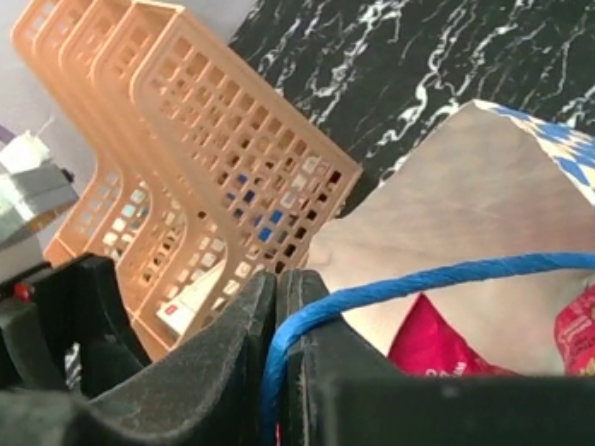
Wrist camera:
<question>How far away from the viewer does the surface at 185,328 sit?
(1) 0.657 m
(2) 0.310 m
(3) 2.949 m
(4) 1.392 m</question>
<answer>1</answer>
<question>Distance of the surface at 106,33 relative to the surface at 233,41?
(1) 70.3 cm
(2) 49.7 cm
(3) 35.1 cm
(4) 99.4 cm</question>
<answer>3</answer>
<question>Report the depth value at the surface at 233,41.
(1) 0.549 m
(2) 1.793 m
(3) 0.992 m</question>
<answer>3</answer>
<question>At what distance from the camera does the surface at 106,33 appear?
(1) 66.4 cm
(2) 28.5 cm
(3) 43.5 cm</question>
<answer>1</answer>
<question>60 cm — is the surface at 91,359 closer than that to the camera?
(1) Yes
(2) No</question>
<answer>1</answer>
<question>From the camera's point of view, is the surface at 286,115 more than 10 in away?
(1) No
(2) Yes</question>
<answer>2</answer>
